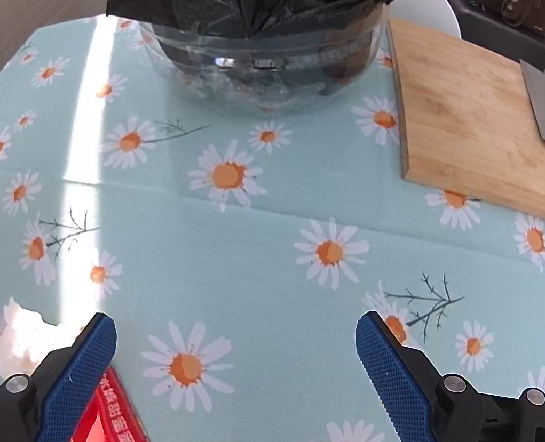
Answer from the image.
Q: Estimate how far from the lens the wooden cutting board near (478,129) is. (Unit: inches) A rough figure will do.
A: 11 in
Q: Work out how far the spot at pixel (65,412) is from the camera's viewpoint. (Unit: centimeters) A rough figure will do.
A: 6 cm
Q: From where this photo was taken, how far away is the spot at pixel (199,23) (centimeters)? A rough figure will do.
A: 18 cm
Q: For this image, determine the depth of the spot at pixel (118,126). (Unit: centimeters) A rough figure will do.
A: 29 cm
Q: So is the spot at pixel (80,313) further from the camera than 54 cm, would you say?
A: no
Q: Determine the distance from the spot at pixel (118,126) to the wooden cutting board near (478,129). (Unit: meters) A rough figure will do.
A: 0.36 m
